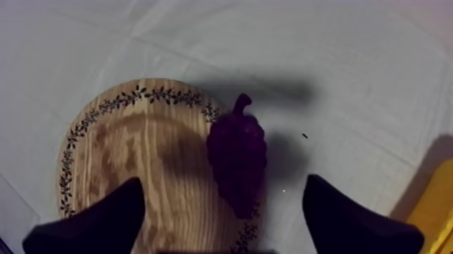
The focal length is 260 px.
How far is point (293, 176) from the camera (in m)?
0.308
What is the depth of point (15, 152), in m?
0.344
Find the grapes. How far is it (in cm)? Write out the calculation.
Pixel: (236, 152)
Edge pixels: (210, 162), (266, 152)
Apparent size = √((266 - 210)² + (162 - 152)²) = 57 px
True size ≈ 5.9 cm
Distance = focal length · true size / apparent size = 260 · 5.9 / 57 = 26.9 cm
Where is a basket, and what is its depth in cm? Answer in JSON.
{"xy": [439, 209], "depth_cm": 22.5}
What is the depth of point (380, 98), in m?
0.311
